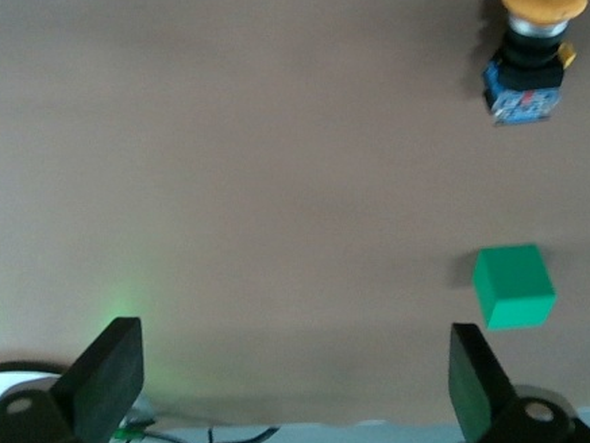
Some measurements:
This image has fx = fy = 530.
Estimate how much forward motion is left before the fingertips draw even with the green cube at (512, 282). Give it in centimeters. Roughly 25.0 centimeters.
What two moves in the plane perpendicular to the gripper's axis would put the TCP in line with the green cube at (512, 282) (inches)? Right 6.2 inches, down 2.5 inches.
